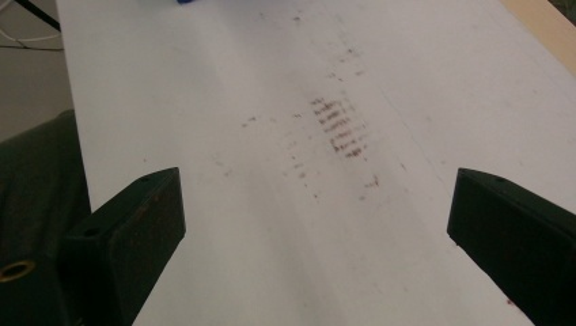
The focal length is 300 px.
Q: Camera distance of the spot at (163, 16) in cm?
A: 34.6
Q: Pick the farther one: the spot at (246, 204) or the spot at (188, 84).
A: spot at (188, 84)
Q: Does the spot at (495, 14) sit beyond the 16 cm mark from the camera?
A: Yes.
Q: Depth reading at the spot at (357, 294) in cm?
A: 23.4
Q: Next, the distance between the spot at (357, 294) and the spot at (163, 16). Give it in cm.
A: 36.1
Q: Would you say the spot at (516, 296) or the spot at (226, 304) is farther from the camera?
A: spot at (226, 304)
Q: What's the spatial distance between the spot at (188, 84) and the spot at (246, 204) in cm?
A: 14.5
Q: what is distance between the spot at (495, 14) and the spot at (226, 304)
Give it in cm.
A: 43.5
